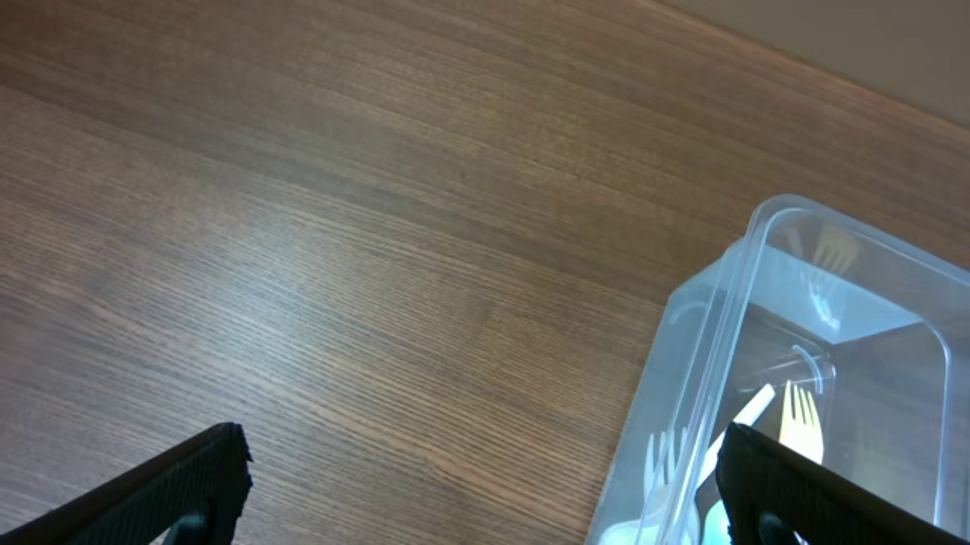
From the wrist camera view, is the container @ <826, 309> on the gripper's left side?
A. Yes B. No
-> B
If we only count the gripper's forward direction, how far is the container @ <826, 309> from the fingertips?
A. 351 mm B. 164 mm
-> B
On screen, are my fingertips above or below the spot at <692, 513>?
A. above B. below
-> A
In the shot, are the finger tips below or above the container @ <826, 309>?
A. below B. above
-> A
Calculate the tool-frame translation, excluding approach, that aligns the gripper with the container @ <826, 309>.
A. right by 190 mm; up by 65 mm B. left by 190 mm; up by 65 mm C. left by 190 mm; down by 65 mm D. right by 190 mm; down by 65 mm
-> D
